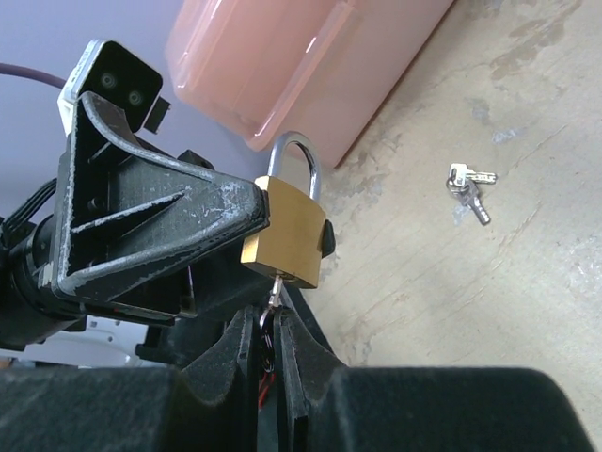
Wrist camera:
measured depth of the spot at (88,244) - 15 cm
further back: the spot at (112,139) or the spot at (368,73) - the spot at (368,73)
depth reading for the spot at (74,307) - 20 cm
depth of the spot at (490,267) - 31 cm
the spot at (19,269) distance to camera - 20 cm
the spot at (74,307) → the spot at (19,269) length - 4 cm
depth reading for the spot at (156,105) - 25 cm
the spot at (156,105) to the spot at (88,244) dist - 13 cm
